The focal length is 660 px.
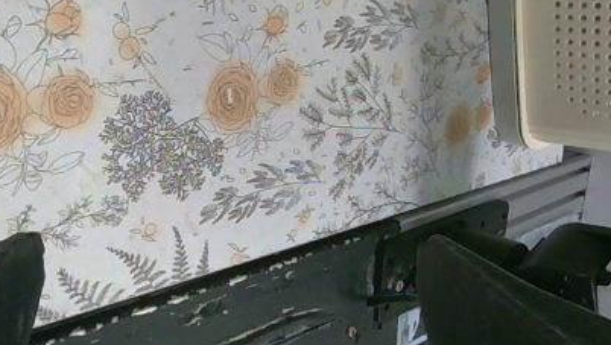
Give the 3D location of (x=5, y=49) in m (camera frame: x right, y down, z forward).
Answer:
(-0.135, -0.055, 0.280)

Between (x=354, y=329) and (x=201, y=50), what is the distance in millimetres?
271

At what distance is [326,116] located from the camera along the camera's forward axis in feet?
1.479

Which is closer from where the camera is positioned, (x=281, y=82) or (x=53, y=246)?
(x=53, y=246)

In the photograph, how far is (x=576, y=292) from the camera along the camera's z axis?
0.485 metres

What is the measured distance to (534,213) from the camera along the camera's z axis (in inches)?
28.99

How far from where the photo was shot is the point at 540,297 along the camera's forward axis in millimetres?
109

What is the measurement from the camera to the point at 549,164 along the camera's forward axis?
28.99 inches

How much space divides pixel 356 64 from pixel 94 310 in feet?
0.790

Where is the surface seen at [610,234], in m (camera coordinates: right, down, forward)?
(0.225, 0.046, 0.510)

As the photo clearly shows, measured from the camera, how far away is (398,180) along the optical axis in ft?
1.745

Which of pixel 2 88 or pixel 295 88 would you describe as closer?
pixel 2 88

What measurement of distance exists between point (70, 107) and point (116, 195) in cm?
5.5

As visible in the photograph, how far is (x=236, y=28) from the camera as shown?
376mm

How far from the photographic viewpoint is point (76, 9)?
30.1 centimetres

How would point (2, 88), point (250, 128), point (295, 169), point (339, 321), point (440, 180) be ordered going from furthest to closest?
1. point (440, 180)
2. point (339, 321)
3. point (295, 169)
4. point (250, 128)
5. point (2, 88)

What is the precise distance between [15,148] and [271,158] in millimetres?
170

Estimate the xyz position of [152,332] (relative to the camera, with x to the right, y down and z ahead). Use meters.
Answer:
(-0.091, 0.094, 0.380)

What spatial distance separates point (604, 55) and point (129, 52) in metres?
0.397

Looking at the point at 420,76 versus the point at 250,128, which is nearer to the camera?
the point at 250,128

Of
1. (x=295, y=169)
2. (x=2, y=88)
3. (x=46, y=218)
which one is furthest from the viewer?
(x=295, y=169)

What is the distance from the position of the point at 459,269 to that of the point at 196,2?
0.874 feet

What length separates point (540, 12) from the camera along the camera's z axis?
56.1 cm
